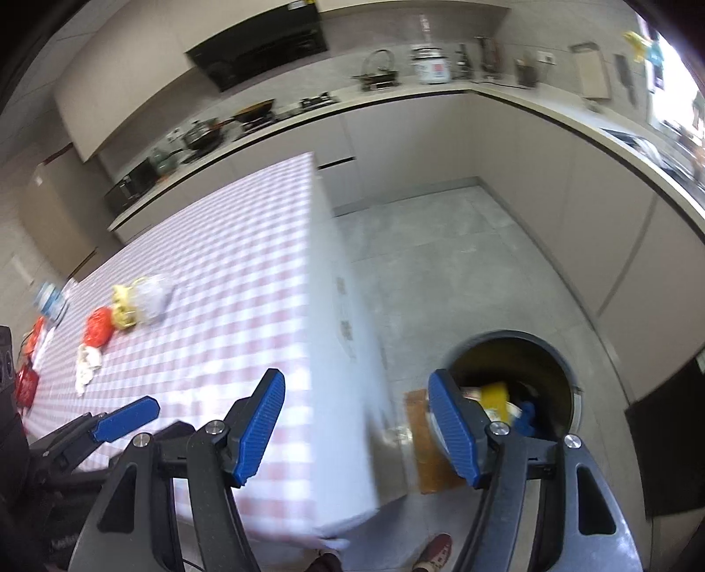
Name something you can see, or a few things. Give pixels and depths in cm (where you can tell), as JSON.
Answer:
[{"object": "dark round bin", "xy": [516, 383], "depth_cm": 44.4}, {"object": "wooden board", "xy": [423, 440], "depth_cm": 53.6}, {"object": "worktop", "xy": [564, 108]}, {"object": "bottle", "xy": [51, 302]}]

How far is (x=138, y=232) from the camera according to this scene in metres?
1.671

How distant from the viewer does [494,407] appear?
447mm

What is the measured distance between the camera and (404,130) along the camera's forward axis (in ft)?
4.728

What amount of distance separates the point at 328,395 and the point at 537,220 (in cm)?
147.8

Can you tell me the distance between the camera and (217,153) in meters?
1.402

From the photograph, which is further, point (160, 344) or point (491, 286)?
point (491, 286)

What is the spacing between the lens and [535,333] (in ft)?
3.327

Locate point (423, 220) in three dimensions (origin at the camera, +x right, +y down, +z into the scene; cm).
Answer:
(44.9, -54.7, 166.9)

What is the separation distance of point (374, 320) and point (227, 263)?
0.993m

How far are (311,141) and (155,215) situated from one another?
1332 mm

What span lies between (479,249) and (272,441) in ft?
4.947

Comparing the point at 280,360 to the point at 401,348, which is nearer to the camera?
the point at 280,360

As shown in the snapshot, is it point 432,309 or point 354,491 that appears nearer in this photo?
point 354,491

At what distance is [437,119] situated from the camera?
1.377 meters

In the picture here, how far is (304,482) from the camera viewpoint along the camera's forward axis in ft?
0.509

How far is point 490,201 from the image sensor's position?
1636 millimetres

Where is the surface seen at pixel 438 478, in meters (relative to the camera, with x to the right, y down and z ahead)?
(0.181, 0.377, 0.473)
